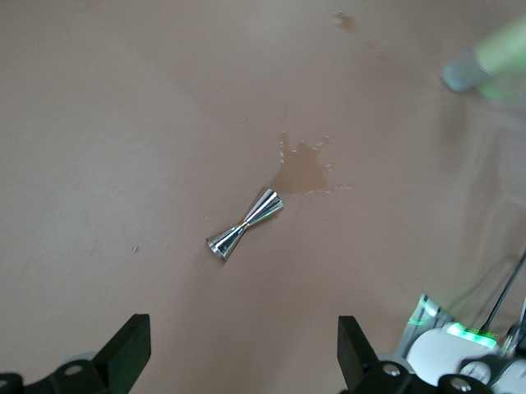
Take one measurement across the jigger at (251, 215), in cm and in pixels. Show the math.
True span ≈ 13.6 cm
Endpoints: (213, 252), (276, 193)
Span in the image = √((276 - 213)² + (252 - 193)²) = 86 px
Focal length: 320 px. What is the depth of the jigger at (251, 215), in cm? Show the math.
Distance = focal length × true span / span in the image = 320 × 13.6 / 86 = 50.6 cm
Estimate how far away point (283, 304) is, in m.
0.484
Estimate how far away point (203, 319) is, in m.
0.436
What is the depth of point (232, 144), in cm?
49.9
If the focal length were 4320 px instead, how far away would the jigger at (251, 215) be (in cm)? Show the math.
Distance = focal length × true span / span in the image = 4320 × 13.6 / 86 = 683.2 cm
